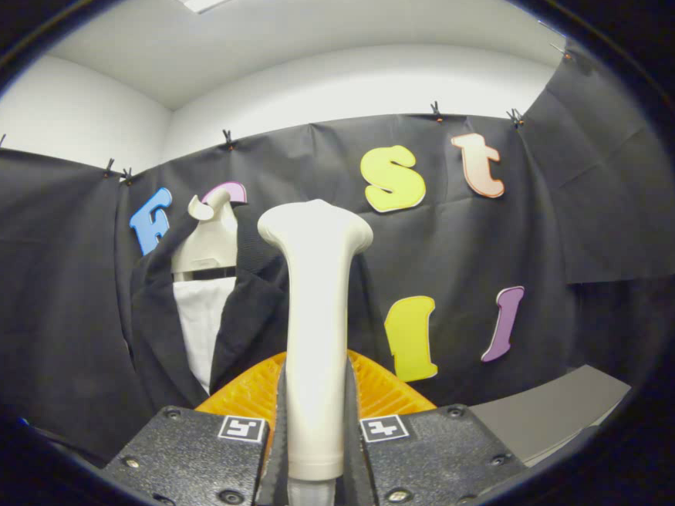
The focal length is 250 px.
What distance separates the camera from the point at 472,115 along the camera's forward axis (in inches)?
30.19

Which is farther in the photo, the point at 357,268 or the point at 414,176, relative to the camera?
the point at 414,176

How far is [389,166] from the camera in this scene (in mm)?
786

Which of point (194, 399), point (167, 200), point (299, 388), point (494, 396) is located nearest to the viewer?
point (299, 388)

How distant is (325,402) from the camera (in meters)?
0.09

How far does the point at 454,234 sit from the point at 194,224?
0.69 meters

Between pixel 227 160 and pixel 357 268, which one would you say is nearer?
pixel 357 268

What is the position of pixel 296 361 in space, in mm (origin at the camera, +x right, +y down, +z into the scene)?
(-19, 60, 108)

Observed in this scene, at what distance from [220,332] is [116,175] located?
1243mm

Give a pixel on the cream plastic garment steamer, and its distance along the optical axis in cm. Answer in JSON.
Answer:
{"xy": [315, 319], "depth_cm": 12.0}

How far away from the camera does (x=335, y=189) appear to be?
0.83 m

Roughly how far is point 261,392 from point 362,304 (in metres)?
0.23

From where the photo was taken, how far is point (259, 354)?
0.869 ft

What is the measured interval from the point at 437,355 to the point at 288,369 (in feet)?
2.36

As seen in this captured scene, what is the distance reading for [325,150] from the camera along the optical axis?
2.814 feet

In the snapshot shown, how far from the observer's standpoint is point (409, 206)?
75.3cm

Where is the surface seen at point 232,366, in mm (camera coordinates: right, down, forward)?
(-126, 161, 254)

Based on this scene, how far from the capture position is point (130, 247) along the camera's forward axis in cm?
82.2
